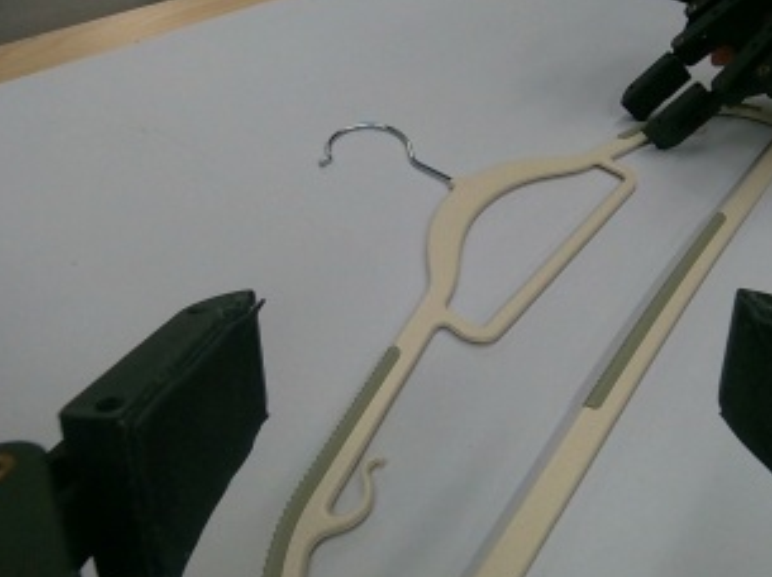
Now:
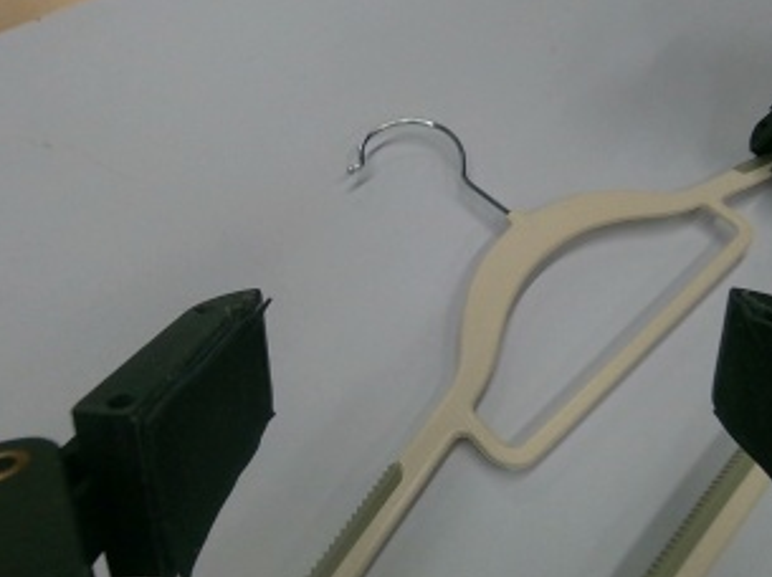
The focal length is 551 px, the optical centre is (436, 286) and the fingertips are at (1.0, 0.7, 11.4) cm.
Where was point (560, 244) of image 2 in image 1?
[493, 196]
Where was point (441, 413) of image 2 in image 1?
[422, 311]
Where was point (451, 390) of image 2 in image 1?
[428, 296]
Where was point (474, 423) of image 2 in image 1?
[448, 316]
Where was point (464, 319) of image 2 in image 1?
[429, 251]
